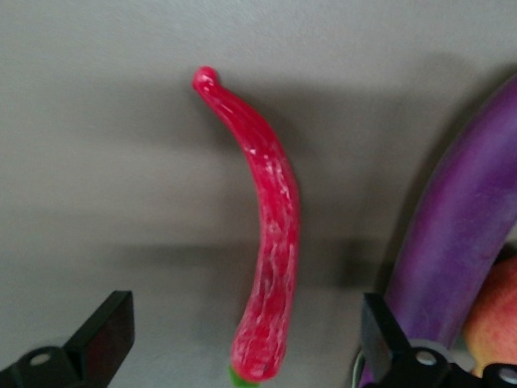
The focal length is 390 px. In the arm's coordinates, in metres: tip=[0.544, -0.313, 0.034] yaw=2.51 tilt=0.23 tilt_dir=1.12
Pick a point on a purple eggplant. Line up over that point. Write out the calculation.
Purple eggplant: pixel (478, 219)
Where the gripper would land: (249, 247)
Offset right in the picture ≈ 0.101 m
Offset up in the picture ≈ 0.029 m
Picture right, in the arm's axes = (cos(yaw), sin(yaw)) = (cos(2.51), sin(2.51)) = (-0.807, 0.590)
Picture up, in the arm's axes = (-sin(yaw), cos(yaw)) = (-0.590, -0.807)
Move = offset right × picture right + offset up × picture up = 0.101 × (-0.807, 0.590) + 0.029 × (-0.590, -0.807) = (-0.099, 0.036) m
New position = tip + move = (0.544, -0.313) + (-0.099, 0.036) = (0.445, -0.277) m
Distance to move = √((-0.099)² + 0.036²) = 0.105 m
Lined up already (within 0.02 m)? 0.105 ≥ 0.02, so no
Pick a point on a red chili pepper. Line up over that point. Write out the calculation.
Red chili pepper: pixel (267, 229)
Where the gripper would land: (249, 247)
Offset right in the picture ≈ 0.009 m
Offset up in the picture ≈ 0.018 m
Picture right, in the arm's axes = (cos(yaw), sin(yaw)) = (cos(2.51), sin(2.51)) = (-0.807, 0.590)
Picture up, in the arm's axes = (-sin(yaw), cos(yaw)) = (-0.590, -0.807)
Move = offset right × picture right + offset up × picture up = 0.009 × (-0.807, 0.590) + 0.018 × (-0.590, -0.807) = (-0.018, -0.009) m
New position = tip + move = (0.544, -0.313) + (-0.018, -0.009) = (0.526, -0.322) m
Distance to move = √((-0.018)² + (-0.009)²) = 0.02012 m
Lined up already (within 0.02 m)? 0.02012 ≥ 0.02, so no
